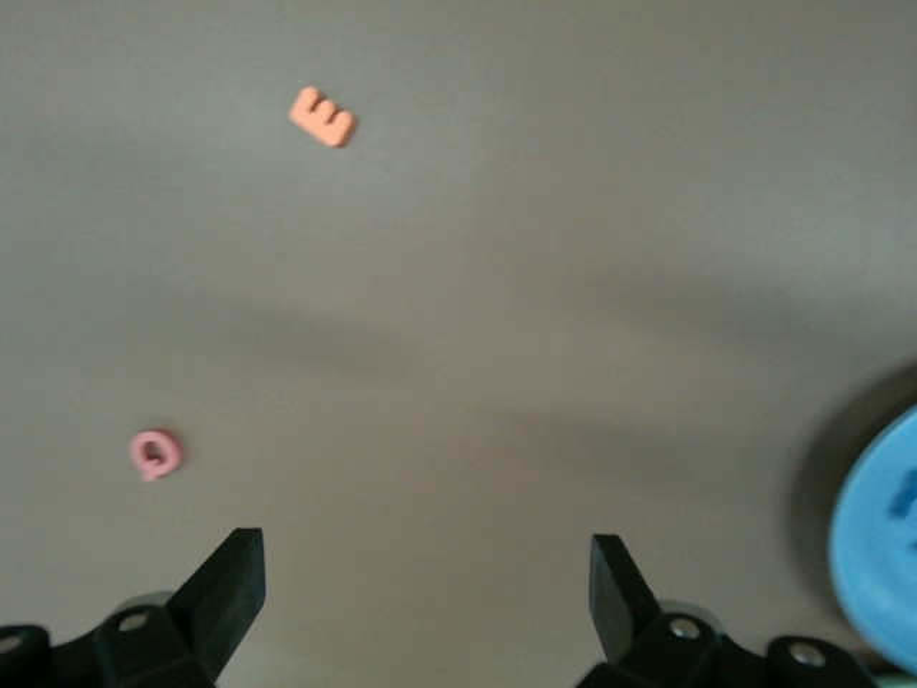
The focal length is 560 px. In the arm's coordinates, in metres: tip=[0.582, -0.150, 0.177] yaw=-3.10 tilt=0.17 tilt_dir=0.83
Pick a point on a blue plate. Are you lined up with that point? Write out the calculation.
Blue plate: pixel (874, 523)
Going straight down, the gripper lands at: (482, 388)
Offset right in the image ≈ 0.232 m
Offset up in the image ≈ -0.078 m
Image right, in the arm's axes = (cos(yaw), sin(yaw)) = (cos(-3.10), sin(-3.10)) = (-0.999, -0.042)
Image up, in the arm's axes = (-sin(yaw), cos(yaw)) = (0.042, -0.999)
Move = offset right × image right + offset up × image up = 0.232 × (-0.999, -0.042) + (-0.078) × (0.042, -0.999) = (-0.235, 0.068) m
New position = tip + move = (0.582, -0.150) + (-0.235, 0.068) = (0.347, -0.082) m
Distance to move = √((-0.235)² + 0.068²) = 0.245 m
Lined up (within 0.02 m)? 0.245 ≥ 0.02, so no
